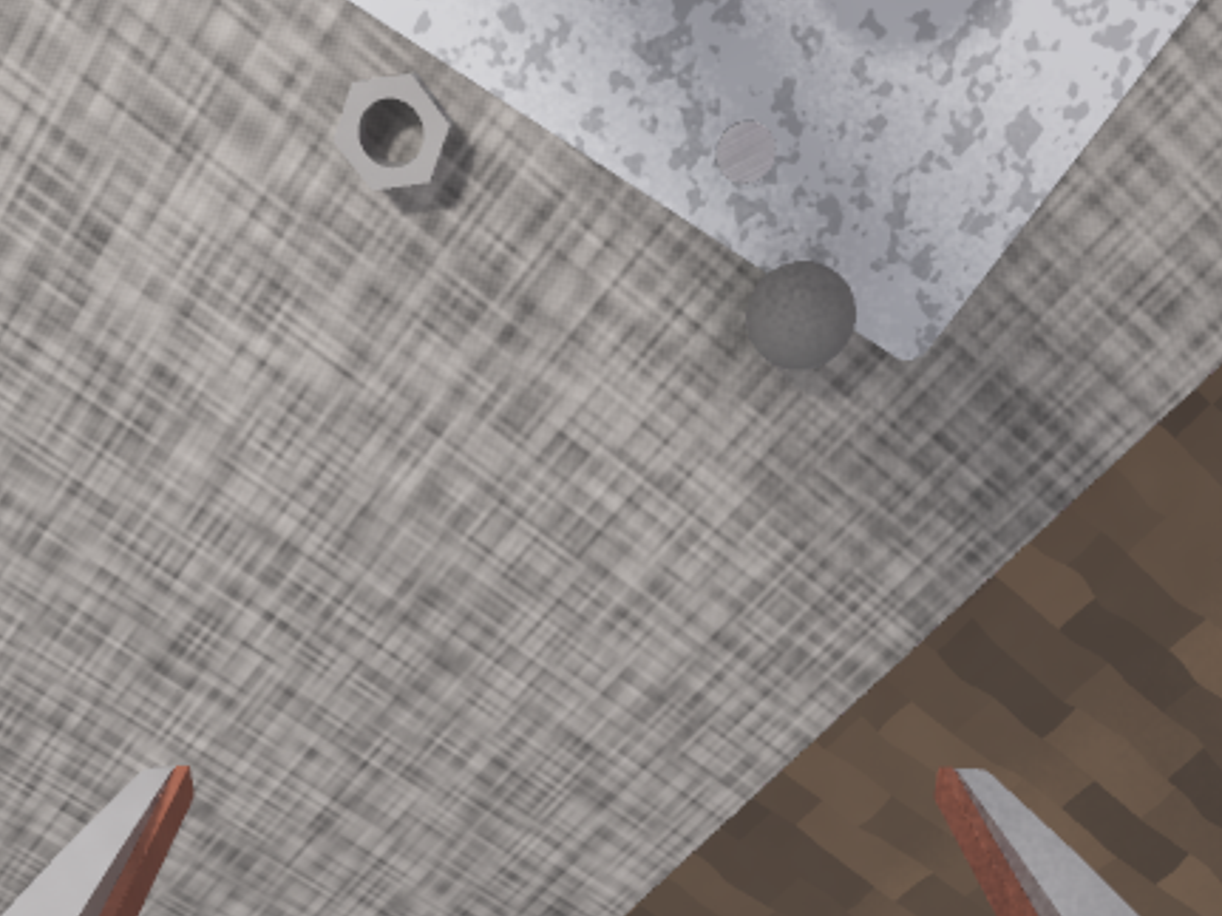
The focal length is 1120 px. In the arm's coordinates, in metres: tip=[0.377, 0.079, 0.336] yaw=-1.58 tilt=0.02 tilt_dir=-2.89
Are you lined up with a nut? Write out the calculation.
Nut: at (364, 151)
Spot straight below the gripper: (543, 246)
Offset right in the image ~ -0.067 m
Offset up in the image ~ 0.039 m
Image right, in the arm's axes = (cos(yaw), sin(yaw)) = (cos(-1.58), sin(-1.58)) = (-0.009, -1.000)
Image up, in the arm's axes = (-sin(yaw), cos(yaw)) = (1.000, -0.009)
Move = offset right * image right + offset up * image up = -0.067 * (-0.009, -1.000) + 0.039 * (1.000, -0.009) = (0.040, 0.067) m
Goal = tip + move = (0.377, 0.079) + (0.040, 0.067) = (0.417, 0.146) m
Length of the move = sqrt(0.040**2 + 0.067**2) = 0.078 m
Lined up (within 0.02 m)? 0.078 >= 0.02, so no
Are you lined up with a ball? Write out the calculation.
Ball: at (800, 316)
Spot straight below the gripper: (543, 246)
Offset right in the image ~ 0.097 m
Offset up in the image ~ -0.019 m
Image right, in the arm's axes = (cos(yaw), sin(yaw)) = (cos(-1.58), sin(-1.58)) = (-0.009, -1.000)
Image up, in the arm's axes = (-sin(yaw), cos(yaw)) = (1.000, -0.009)
Move = offset right * image right + offset up * image up = 0.097 * (-0.009, -1.000) + (-0.019) * (1.000, -0.009) = (-0.020, -0.097) m
Goal = tip + move = (0.377, 0.079) + (-0.020, -0.097) = (0.357, -0.018) m
Length of the move = sqrt((-0.020)**2 + (-0.097)**2) = 0.099 m
Lined up (within 0.02 m)? 0.099 >= 0.02, so no
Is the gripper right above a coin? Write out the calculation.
Coin: at (747, 151)
Spot straight below the gripper: (543, 246)
Offset right in the image ~ 0.080 m
Offset up in the image ~ 0.037 m
Image right, in the arm's axes = (cos(yaw), sin(yaw)) = (cos(-1.58), sin(-1.58)) = (-0.009, -1.000)
Image up, in the arm's axes = (-sin(yaw), cos(yaw)) = (1.000, -0.009)
Move = offset right * image right + offset up * image up = 0.080 * (-0.009, -1.000) + 0.037 * (1.000, -0.009) = (0.036, -0.080) m
Goal = tip + move = (0.377, 0.079) + (0.036, -0.080) = (0.413, -0.001) m
Length of the move = sqrt(0.036**2 + (-0.080)**2) = 0.088 m
Lined up (within 0.02 m)? 0.088 >= 0.02, so no
